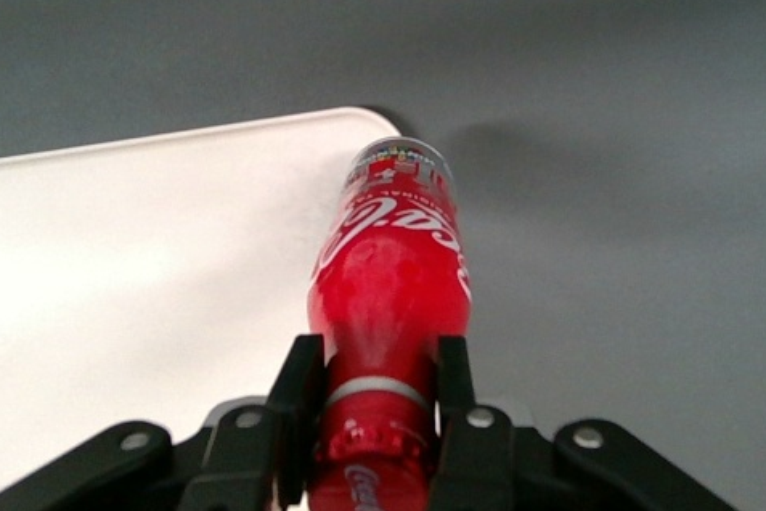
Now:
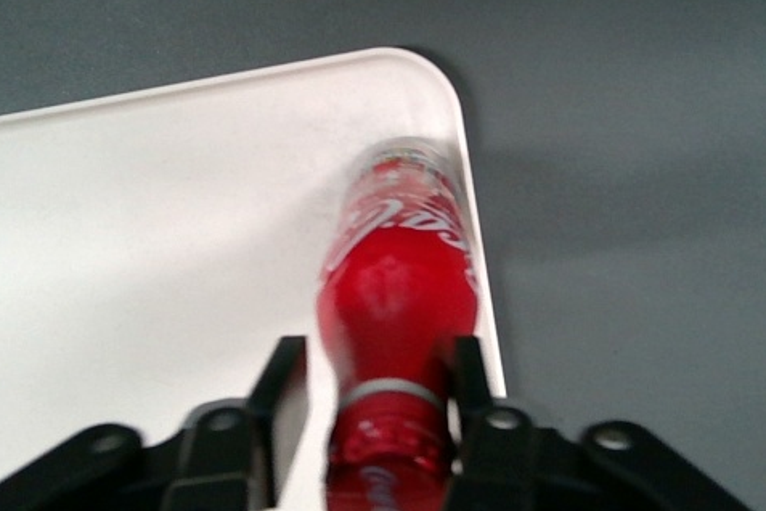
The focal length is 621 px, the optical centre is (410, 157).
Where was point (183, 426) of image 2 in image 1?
on the gripper
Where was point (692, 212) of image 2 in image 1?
[602, 246]
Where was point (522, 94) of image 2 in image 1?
[461, 145]
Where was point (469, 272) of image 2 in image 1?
moved
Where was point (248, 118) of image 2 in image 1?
[243, 159]
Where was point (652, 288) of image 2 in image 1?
[570, 307]
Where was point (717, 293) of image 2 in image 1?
[624, 313]
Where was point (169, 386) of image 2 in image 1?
[171, 377]
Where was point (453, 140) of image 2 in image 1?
hidden
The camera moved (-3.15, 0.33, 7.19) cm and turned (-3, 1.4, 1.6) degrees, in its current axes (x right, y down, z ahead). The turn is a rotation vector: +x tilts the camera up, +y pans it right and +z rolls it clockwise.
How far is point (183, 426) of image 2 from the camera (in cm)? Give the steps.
In image 1: it moves with the camera, so can't triangulate
Estimated depth: about 10.7 cm
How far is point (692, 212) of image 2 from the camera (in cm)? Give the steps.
In image 1: (602, 246)
Lens distortion: small
Corrected for the turn = (602, 246) rotated by (3, -1.4, -1.6) degrees = (586, 207)
Parallax in x = 586 - 692 = -106 px
Pixels from centre = 586 - 410 = 176 px
Depth = (focal length * move right - pixels from centre * move ahead) / parallax = (621 * (-3.15) - 176 * 7.19) / (-106) = (-1956.15 - 1265.44) / (-106) = -3221.59 / (-106) = 30.4 cm
